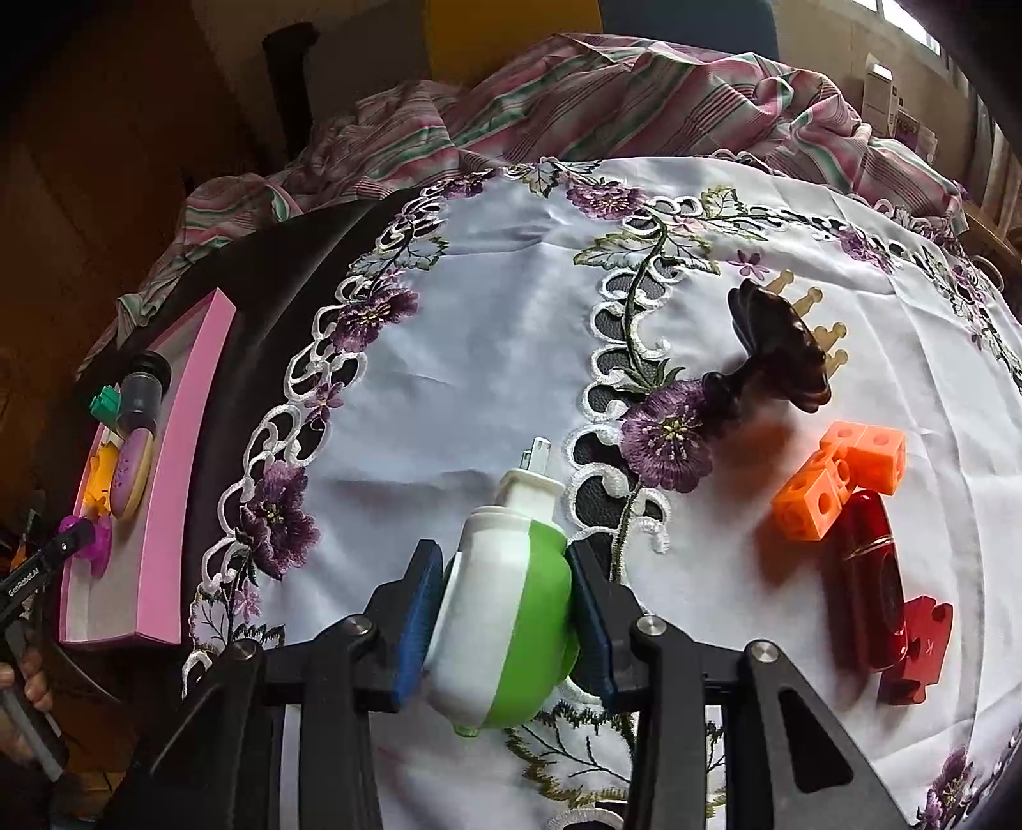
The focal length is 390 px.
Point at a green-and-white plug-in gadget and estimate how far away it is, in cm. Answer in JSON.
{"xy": [502, 647], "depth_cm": 8.8}
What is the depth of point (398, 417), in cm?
18.6
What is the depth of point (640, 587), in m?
0.130
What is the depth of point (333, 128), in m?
0.631
